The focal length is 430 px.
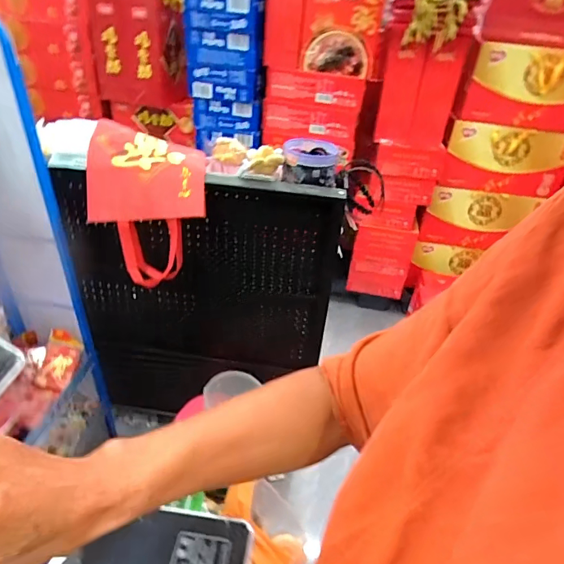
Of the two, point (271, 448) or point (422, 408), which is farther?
point (271, 448)

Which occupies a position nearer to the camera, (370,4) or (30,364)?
(30,364)

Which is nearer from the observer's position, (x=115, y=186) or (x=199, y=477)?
(x=199, y=477)

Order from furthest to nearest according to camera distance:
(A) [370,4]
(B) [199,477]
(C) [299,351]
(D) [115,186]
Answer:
(A) [370,4]
(C) [299,351]
(D) [115,186]
(B) [199,477]

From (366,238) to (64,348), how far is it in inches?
50.82

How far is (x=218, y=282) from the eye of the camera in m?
1.165

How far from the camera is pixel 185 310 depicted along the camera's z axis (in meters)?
1.209

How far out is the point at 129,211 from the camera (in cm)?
98.8

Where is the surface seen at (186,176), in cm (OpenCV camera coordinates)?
(-21.5, -23.7, 97.4)

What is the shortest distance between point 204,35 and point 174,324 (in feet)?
3.721

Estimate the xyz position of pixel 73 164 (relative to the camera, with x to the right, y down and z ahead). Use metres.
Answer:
(-0.467, -0.263, 0.973)

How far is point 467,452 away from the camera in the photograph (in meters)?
0.231

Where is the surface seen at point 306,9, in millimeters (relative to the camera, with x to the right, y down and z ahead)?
(92, -1014, 1616)

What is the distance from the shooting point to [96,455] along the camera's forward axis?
29.5cm

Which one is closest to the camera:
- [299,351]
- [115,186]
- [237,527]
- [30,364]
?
[237,527]

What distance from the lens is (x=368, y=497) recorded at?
0.863 feet

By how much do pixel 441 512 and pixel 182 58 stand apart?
6.638 feet

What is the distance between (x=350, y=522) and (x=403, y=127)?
5.611ft

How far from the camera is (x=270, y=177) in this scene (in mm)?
1022

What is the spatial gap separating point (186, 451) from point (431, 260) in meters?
1.921

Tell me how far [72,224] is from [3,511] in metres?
1.049

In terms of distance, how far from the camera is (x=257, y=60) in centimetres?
167.3

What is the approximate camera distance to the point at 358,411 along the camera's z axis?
1.145 ft
